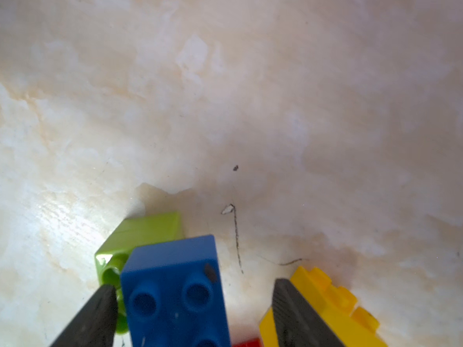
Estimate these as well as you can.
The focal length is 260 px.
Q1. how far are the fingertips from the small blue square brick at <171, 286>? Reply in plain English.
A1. Distance from the fingertips to the small blue square brick at <171, 286>: 1.9 centimetres.

